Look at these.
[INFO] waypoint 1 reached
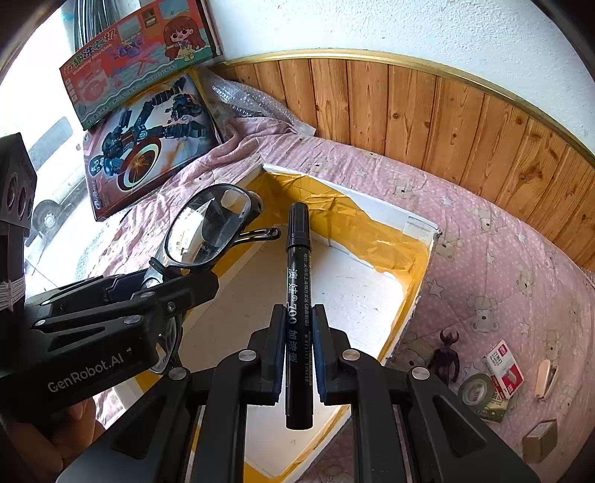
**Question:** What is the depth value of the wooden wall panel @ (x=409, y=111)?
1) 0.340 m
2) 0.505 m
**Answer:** 1

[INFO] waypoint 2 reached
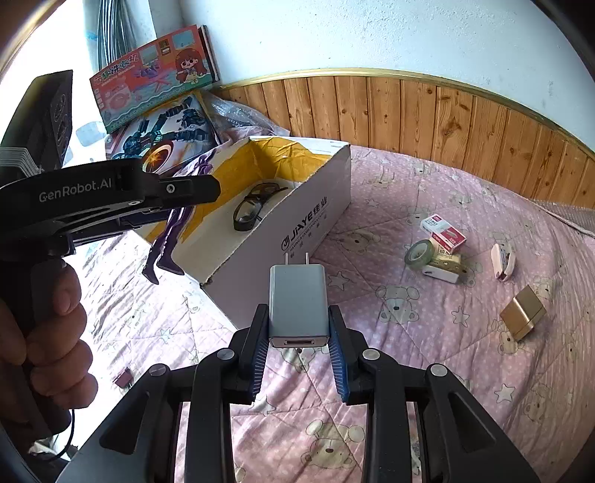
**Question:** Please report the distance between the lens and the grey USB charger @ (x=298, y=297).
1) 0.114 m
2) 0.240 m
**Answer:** 1

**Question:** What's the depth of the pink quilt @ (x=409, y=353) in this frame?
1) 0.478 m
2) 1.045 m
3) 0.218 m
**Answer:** 3

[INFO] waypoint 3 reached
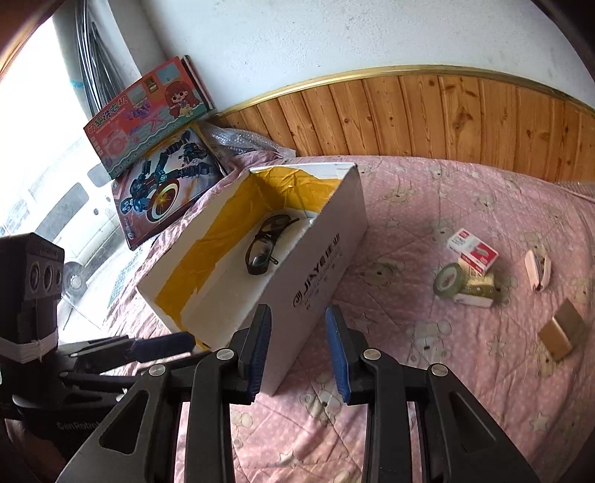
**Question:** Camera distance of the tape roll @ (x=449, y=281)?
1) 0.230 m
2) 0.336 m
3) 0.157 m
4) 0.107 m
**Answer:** 1

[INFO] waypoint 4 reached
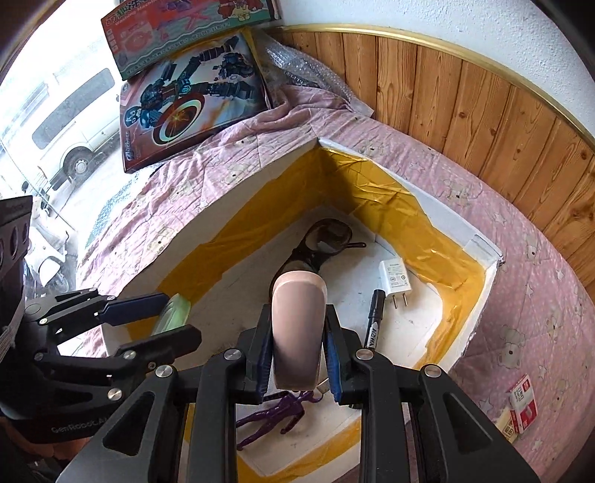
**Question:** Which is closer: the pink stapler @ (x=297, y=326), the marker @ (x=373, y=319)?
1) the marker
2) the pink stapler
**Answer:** 2

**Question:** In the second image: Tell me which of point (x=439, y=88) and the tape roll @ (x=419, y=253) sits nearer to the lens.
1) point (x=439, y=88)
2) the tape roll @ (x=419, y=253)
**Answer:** 2

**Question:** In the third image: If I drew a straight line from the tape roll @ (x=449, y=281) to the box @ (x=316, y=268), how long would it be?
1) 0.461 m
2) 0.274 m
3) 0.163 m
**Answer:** 3

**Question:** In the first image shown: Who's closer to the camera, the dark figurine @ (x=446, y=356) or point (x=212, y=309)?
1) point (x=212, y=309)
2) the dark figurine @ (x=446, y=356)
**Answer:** 2

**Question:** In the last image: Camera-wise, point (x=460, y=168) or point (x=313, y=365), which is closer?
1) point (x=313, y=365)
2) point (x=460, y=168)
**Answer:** 1

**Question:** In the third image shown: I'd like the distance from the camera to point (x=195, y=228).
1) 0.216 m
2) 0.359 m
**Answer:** 2

